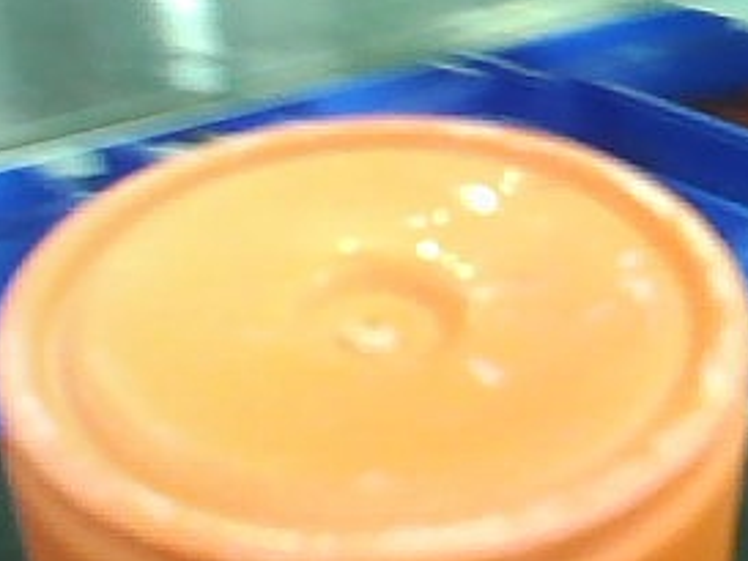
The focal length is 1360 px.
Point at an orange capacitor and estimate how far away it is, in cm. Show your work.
Pixel: (374, 477)
Edge pixels: (9, 487), (741, 487)
Apparent size = 741 − 9 = 732 px
True size ≈ 4.1 cm
Distance = focal length × true size / apparent size = 1360 × 4.1 / 732 = 7.6 cm
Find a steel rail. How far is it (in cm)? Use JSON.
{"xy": [47, 47], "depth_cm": 67.7}
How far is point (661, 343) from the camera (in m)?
0.081
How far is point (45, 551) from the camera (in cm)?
7.6
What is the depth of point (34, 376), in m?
0.081
